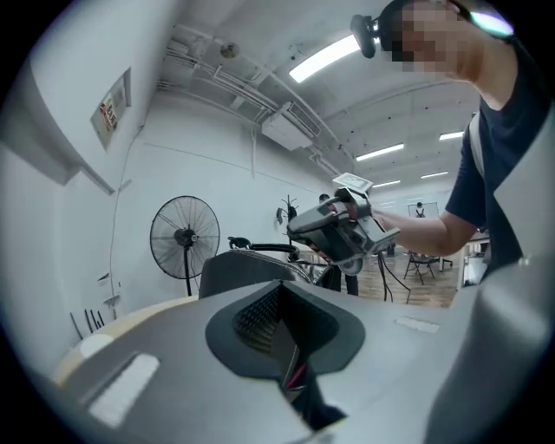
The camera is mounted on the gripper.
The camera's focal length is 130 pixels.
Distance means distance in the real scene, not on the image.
Point [170, 139] lies at a distance from point [389, 166] of about 5.57m.
The depth of point [231, 212] is 1.71m.
Out of point [186, 155] and point [285, 173], closest to the camera is point [186, 155].
Looking at point [389, 166] and point [249, 205], the camera sits closer to point [249, 205].
